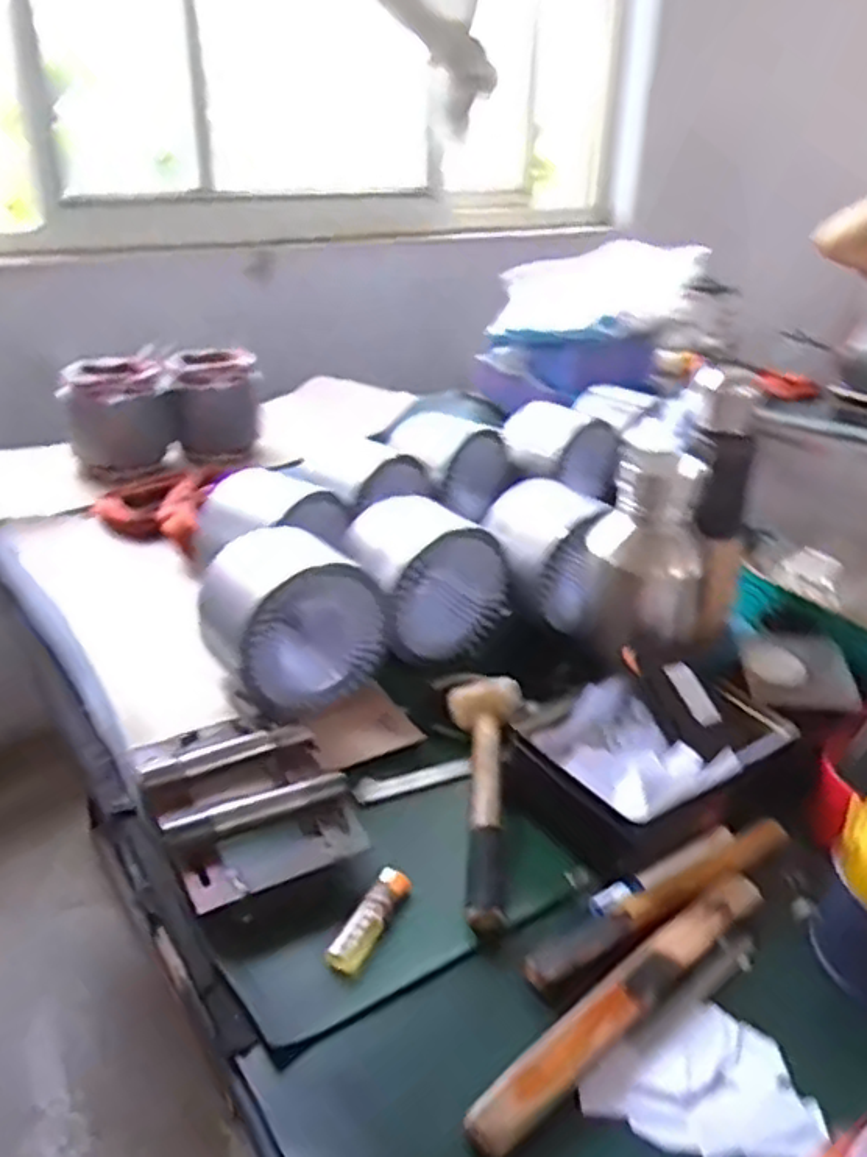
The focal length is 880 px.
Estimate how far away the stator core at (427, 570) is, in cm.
91.7
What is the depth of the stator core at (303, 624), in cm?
83.7
